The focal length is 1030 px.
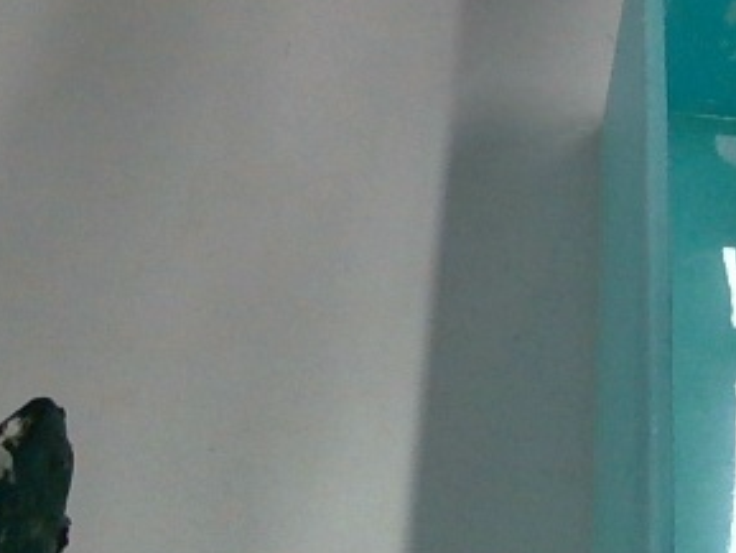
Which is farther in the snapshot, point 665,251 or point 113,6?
point 113,6

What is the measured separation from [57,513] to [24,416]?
10 millimetres

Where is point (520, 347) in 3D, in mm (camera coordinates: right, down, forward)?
(37, 17, 253)

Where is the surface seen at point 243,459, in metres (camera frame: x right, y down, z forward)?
(-0.029, 0.042, 0.244)

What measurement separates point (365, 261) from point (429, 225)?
0.064 ft

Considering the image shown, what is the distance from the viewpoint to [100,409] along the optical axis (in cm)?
25.1

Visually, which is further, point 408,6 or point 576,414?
point 408,6

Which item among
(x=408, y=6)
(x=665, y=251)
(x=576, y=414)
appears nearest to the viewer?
(x=665, y=251)

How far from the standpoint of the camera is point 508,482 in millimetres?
239

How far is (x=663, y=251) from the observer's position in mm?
149

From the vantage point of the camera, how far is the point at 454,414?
247 millimetres

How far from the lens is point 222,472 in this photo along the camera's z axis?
242 mm

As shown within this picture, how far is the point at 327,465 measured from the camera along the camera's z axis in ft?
0.795

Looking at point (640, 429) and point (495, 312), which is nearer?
point (640, 429)

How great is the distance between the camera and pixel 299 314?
10.24 inches

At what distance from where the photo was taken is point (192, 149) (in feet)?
0.932

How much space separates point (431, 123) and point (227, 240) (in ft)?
0.213

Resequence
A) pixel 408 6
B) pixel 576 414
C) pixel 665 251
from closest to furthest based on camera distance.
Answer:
pixel 665 251
pixel 576 414
pixel 408 6

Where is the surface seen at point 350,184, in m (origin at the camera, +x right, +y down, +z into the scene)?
(-0.005, -0.025, 0.277)

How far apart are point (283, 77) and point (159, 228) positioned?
0.058 m

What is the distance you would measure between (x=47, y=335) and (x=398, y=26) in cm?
13.2

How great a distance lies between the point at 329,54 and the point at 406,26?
0.025 meters

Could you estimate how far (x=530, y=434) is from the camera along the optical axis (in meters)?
0.243
